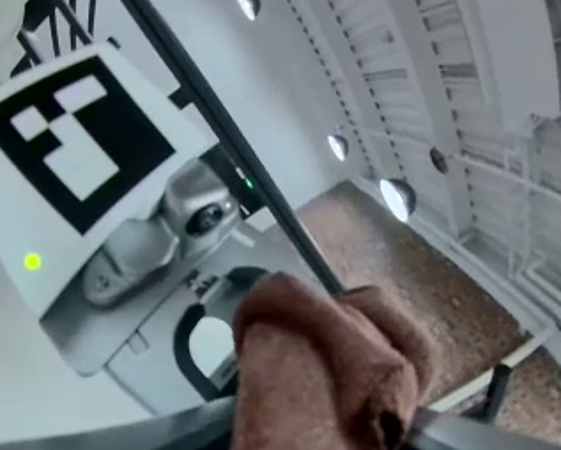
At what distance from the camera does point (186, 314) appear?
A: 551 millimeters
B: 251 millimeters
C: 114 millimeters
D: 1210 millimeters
C
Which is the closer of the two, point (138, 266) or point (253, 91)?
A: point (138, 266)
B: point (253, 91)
A
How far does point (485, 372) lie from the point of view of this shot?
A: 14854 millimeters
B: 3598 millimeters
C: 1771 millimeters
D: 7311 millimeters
C
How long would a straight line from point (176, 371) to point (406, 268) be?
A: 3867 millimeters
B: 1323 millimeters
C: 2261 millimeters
A
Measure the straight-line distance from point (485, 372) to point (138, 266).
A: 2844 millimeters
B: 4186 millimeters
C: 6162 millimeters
A
